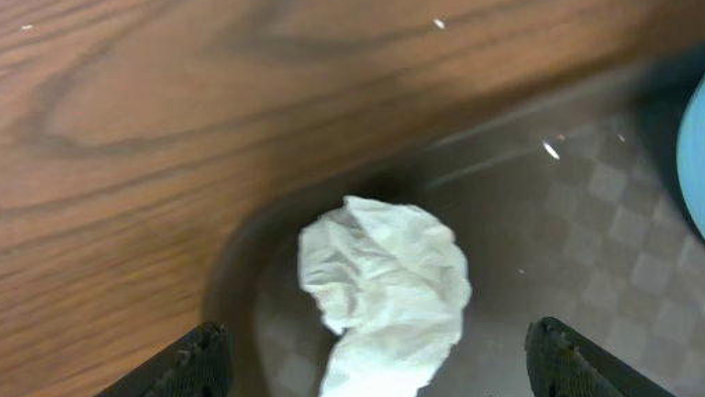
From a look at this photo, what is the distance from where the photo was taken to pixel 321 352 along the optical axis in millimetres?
169

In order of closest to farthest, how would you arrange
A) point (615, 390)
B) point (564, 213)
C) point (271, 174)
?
point (615, 390) < point (564, 213) < point (271, 174)

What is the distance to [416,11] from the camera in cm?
19.2

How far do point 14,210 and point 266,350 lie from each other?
134 millimetres

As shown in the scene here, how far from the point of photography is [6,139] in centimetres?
21.6

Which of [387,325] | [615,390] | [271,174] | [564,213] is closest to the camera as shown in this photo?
[615,390]

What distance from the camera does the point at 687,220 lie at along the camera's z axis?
6.07 inches

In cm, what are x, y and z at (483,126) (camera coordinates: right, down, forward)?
(5.2, -2.8, 17.4)

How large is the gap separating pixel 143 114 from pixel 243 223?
0.072m

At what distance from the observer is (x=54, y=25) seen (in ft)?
0.736

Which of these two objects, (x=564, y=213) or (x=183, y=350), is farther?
(x=564, y=213)

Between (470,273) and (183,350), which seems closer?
(183,350)

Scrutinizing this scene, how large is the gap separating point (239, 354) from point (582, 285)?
127 mm

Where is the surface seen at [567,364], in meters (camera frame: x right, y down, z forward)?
(0.038, 0.029, 0.078)

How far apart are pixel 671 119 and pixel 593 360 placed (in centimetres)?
13.4

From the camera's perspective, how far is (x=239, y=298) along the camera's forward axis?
174 mm

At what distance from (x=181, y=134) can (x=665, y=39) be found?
0.205m

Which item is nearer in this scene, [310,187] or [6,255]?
[310,187]

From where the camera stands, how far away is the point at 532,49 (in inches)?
7.07

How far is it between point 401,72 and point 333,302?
9.9 cm

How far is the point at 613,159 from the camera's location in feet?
0.536

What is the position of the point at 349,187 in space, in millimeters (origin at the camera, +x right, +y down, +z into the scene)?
(-1, -4, 176)

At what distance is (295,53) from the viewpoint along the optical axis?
198 mm
